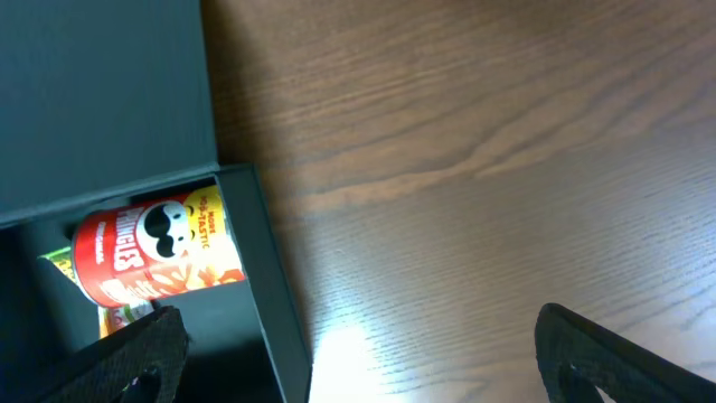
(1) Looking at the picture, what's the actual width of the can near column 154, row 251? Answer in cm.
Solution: About 6 cm across.
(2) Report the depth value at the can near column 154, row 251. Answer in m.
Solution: Approximately 0.22 m.
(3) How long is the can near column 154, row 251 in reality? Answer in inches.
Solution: I make the can near column 154, row 251 about 4 in.
